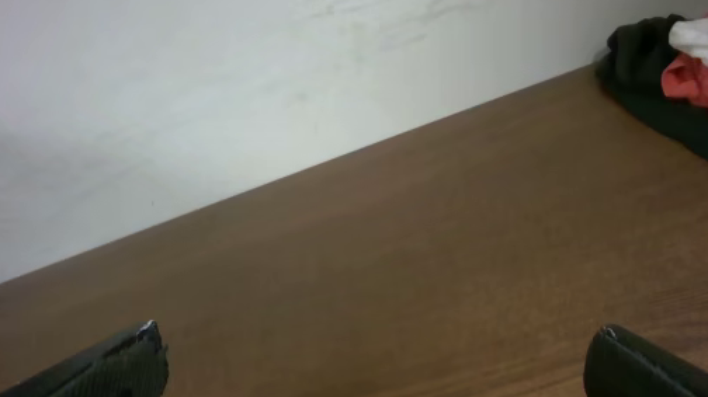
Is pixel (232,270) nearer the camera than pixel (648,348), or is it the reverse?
It looks like pixel (648,348) is nearer.
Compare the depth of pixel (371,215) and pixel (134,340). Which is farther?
It would be pixel (371,215).
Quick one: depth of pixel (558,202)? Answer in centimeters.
Maybe 38.3 centimeters.
